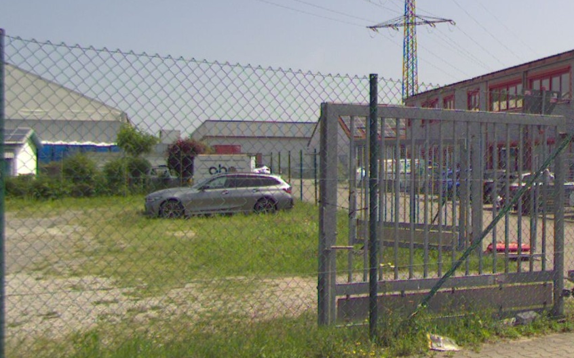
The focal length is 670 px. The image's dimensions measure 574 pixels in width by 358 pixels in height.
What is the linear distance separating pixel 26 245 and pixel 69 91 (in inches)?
2268

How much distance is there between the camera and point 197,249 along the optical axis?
537 inches

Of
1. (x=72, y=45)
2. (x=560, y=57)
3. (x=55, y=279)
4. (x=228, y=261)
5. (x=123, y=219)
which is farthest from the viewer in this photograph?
(x=560, y=57)

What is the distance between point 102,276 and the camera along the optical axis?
1092cm

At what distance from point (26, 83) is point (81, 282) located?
207 ft

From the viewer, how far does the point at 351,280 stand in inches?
372

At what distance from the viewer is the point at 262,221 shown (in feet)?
60.5

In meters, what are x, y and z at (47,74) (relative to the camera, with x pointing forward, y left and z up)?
(69.76, 22.22, 9.63)

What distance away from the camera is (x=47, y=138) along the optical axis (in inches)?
2653

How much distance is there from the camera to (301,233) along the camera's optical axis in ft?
51.0

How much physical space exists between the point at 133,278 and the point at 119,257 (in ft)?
7.80

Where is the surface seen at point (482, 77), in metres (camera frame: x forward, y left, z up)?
(37.33, -11.26, 5.67)

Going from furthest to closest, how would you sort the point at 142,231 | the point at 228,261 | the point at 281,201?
1. the point at 281,201
2. the point at 142,231
3. the point at 228,261

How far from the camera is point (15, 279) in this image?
11.3m

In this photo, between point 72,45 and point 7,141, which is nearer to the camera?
point 72,45

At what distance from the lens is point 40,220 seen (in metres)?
21.1

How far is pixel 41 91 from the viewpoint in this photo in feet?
228

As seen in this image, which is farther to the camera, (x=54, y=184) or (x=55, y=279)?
(x=54, y=184)

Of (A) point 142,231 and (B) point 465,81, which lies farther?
(B) point 465,81

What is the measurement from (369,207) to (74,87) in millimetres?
68685

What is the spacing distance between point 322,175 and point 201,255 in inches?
293

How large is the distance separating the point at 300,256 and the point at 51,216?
13.2m

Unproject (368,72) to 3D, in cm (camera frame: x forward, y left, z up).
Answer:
(513, -63, 79)
